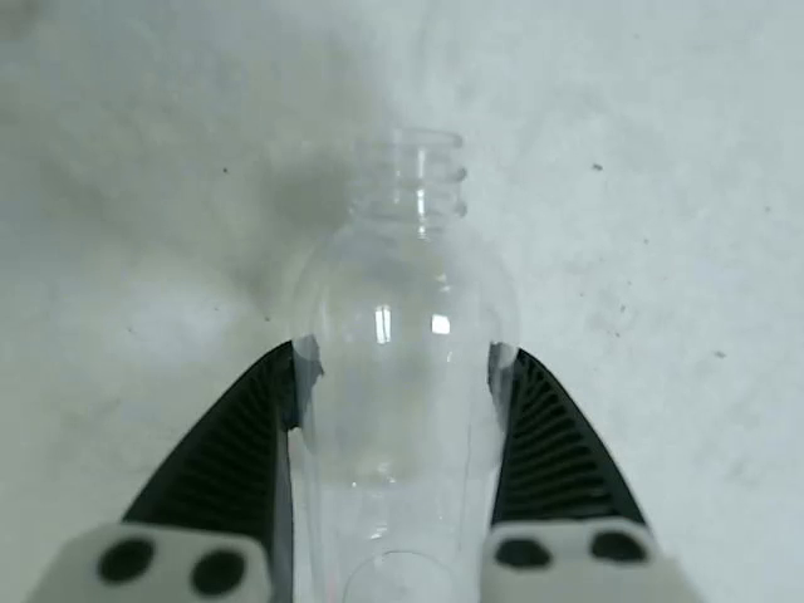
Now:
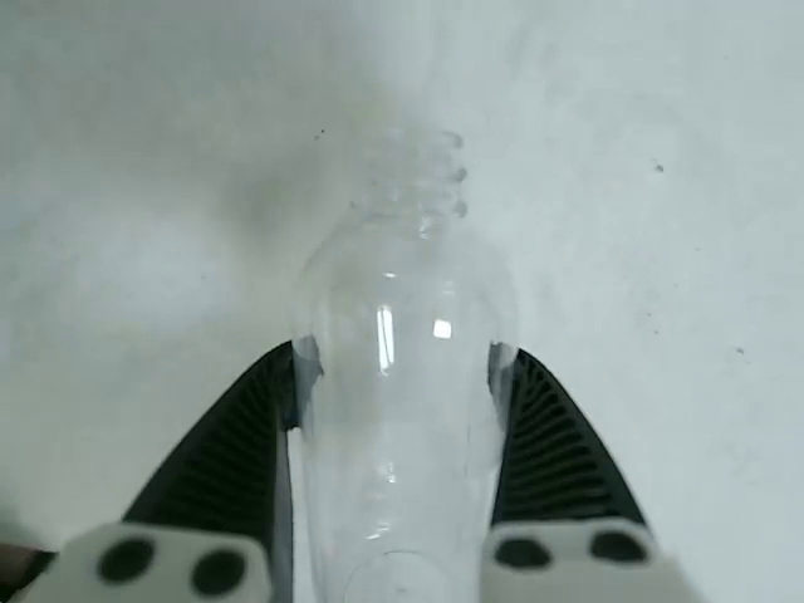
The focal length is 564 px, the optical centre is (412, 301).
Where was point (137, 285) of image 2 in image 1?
[54, 348]
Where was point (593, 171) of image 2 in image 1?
[519, 169]
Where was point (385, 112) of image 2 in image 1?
[285, 134]
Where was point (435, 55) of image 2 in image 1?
[328, 68]
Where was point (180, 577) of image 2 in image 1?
on the gripper
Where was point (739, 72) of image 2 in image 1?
[659, 44]
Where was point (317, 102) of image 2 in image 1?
[211, 133]
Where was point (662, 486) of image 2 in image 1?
[652, 493]
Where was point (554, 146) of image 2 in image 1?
[473, 148]
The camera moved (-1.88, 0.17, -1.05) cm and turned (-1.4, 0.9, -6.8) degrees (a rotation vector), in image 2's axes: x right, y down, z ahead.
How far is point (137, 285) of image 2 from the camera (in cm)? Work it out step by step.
Match in image 1: (54, 348)
Lens distortion: small
With the camera's turn undone = (54, 348) rotated by (1.4, -0.9, 6.8) degrees = (39, 291)
Parallax in x = 39 - 137 = -98 px
Pixels from centre = 39 - 412 = -373 px
Depth = (focal length * move right - pixels from centre * move ahead) / parallax = (564 * (-1.88) - (-373) * (-1.05)) / (-98) = (-1060.32 - 391.65) / (-98) = -1451.97 / (-98) = 14.8 cm
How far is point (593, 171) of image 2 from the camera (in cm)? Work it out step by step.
Match in image 1: (519, 169)
Lens distortion: small
With the camera's turn undone = (519, 169) rotated by (1.4, -0.9, 6.8) degrees = (526, 168)
Parallax in x = 526 - 593 = -67 px
Pixels from centre = 526 - 412 = 114 px
Depth = (focal length * move right - pixels from centre * move ahead) / parallax = (564 * (-1.88) - 114 * (-1.05)) / (-67) = (-1060.32 - (-119.7)) / (-67) = -940.62 / (-67) = 14.0 cm
